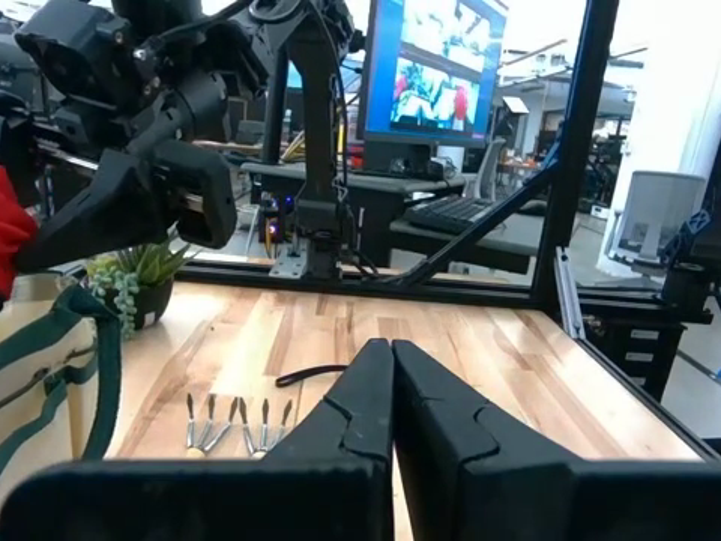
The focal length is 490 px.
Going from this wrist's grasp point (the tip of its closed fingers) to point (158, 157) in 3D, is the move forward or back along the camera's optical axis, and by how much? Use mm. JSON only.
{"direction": "forward", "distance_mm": 158}

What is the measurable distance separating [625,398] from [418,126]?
0.755 m

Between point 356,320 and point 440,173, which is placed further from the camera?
point 440,173

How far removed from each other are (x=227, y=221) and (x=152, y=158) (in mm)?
53

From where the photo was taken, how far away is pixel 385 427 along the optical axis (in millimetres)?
67

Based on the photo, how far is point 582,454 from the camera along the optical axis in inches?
17.03

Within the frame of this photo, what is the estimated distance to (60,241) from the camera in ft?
0.821

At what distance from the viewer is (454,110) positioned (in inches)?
48.23

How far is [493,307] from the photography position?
0.771 metres

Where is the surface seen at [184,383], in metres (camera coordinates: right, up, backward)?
(-0.177, -0.114, -0.480)

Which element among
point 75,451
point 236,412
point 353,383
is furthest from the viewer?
point 236,412

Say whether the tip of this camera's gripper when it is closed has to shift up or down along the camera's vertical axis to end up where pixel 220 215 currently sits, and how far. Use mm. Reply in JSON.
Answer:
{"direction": "up", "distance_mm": 51}

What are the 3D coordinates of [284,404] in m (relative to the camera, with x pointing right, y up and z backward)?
(-0.074, -0.130, -0.467)

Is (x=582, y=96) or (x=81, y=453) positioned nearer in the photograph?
(x=81, y=453)

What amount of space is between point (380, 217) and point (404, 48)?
0.344 m

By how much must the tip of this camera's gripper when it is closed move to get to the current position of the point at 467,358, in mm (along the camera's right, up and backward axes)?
(123, -87, -484)

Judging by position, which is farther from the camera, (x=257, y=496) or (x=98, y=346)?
(x=98, y=346)

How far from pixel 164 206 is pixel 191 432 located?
21.8 centimetres

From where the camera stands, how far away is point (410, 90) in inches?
41.07

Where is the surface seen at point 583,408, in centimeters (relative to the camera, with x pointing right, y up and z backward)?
(23.1, -14.3, -50.8)

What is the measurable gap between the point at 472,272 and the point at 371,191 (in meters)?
0.256

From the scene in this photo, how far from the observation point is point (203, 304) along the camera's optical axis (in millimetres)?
667

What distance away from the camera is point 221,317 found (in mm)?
632

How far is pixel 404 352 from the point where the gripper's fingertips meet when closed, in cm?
1.3

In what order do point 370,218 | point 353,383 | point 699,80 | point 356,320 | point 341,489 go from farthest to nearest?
point 699,80 → point 370,218 → point 356,320 → point 353,383 → point 341,489

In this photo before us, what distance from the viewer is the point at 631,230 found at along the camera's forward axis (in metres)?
2.957

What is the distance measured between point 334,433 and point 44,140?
0.293 meters
